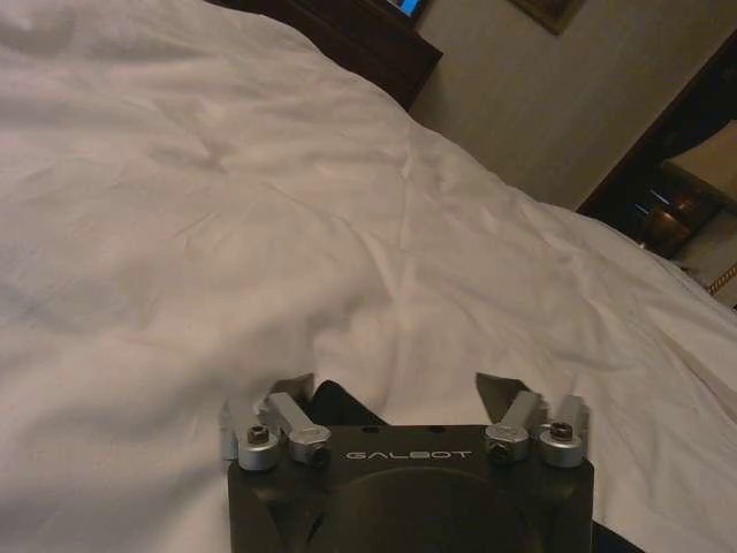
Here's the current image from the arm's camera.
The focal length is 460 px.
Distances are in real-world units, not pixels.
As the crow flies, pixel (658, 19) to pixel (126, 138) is three hundred seventy-one centimetres.
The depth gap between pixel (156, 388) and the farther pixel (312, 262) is twelve centimetres.
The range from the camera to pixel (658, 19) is two hundred ninety-four centimetres.
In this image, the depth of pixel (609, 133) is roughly three hundred twenty-seven centimetres.
